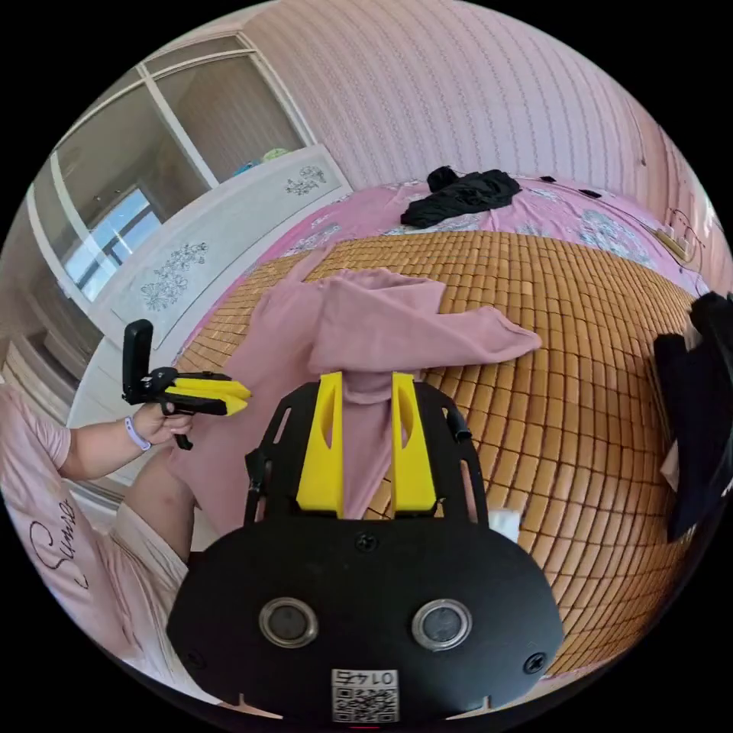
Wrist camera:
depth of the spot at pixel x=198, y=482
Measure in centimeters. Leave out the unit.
27.9

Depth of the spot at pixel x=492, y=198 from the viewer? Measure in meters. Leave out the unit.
0.475

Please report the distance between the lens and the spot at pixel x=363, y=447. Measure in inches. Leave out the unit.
9.0

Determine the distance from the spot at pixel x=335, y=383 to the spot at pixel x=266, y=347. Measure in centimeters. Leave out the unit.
35.2

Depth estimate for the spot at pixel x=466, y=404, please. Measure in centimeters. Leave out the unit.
22.3

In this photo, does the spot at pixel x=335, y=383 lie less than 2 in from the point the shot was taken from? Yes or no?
no

